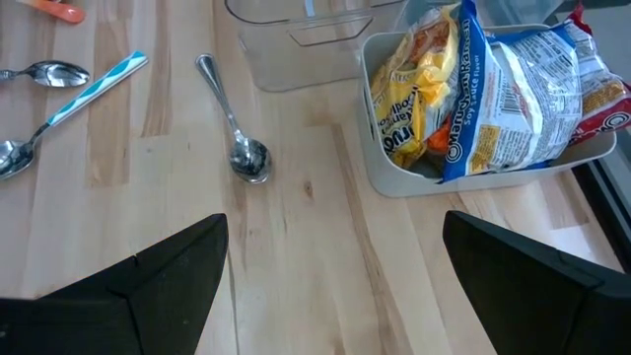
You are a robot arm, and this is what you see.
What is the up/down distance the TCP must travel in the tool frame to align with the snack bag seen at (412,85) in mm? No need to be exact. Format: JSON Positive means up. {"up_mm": 33}
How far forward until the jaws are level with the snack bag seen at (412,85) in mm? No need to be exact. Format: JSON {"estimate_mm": 161}
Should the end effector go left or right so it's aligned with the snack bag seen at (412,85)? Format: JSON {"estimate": "right"}
